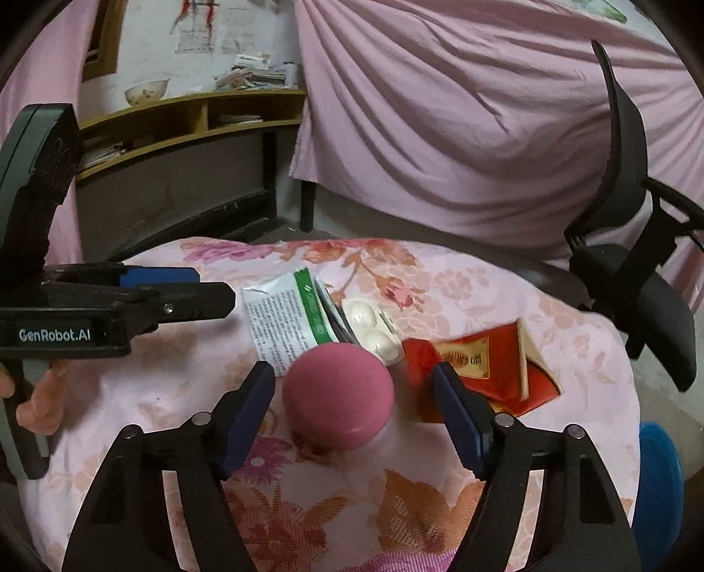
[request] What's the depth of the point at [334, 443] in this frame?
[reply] 107 mm
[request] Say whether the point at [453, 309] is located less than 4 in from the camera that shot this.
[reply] No
